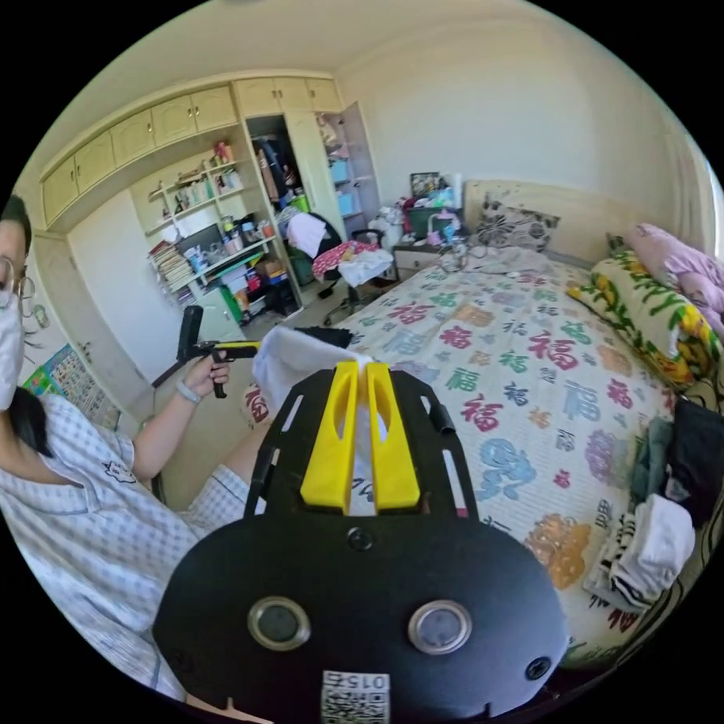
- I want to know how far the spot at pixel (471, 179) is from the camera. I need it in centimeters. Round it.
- Around 128 cm.
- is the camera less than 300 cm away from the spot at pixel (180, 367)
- Yes
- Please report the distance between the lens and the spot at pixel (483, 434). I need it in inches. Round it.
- That's 17 in.
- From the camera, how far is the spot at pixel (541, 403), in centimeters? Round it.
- Somewhere near 44 cm.
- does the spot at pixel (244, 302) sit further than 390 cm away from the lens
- No
